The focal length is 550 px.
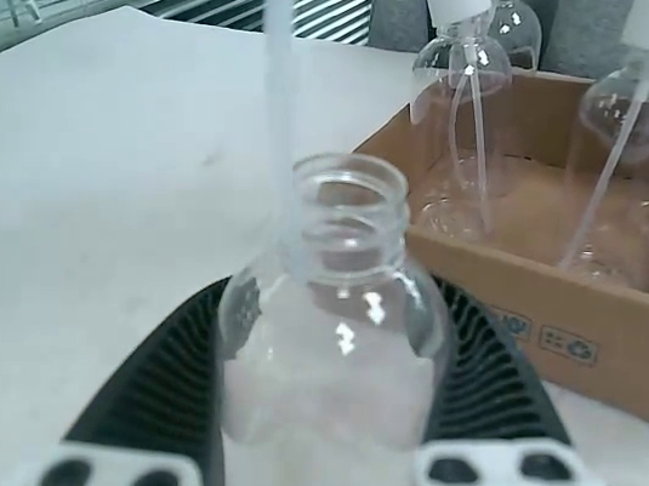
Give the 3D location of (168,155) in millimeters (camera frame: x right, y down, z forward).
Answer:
(-124, -69, 435)

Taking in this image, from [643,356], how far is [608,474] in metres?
0.044

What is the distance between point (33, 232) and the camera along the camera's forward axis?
0.359m

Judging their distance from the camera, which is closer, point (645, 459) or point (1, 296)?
point (645, 459)

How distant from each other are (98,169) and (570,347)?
365mm

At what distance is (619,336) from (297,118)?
34.3 centimetres

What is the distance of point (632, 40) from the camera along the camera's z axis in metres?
0.162

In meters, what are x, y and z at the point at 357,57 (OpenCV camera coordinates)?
(0.035, -0.199, 0.581)

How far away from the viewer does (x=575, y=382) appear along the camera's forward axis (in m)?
0.201

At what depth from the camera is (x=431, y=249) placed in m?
0.206

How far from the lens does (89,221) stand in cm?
36.2

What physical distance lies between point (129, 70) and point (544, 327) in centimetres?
57.7

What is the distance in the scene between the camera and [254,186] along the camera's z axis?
0.381 meters

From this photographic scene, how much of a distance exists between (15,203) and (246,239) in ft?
0.615

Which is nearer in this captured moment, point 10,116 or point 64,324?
point 64,324

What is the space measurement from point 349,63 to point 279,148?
0.193m

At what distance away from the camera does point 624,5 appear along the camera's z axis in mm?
361

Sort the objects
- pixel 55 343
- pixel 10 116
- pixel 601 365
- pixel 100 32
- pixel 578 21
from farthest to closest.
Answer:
pixel 100 32, pixel 10 116, pixel 578 21, pixel 55 343, pixel 601 365

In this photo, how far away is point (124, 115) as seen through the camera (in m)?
0.518

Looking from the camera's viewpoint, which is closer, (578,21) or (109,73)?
(578,21)

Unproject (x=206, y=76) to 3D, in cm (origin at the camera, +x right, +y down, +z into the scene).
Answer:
(-12.6, -17.8, 58.5)

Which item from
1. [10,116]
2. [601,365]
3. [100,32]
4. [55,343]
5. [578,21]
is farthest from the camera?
[100,32]

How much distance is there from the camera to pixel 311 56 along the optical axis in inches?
23.74
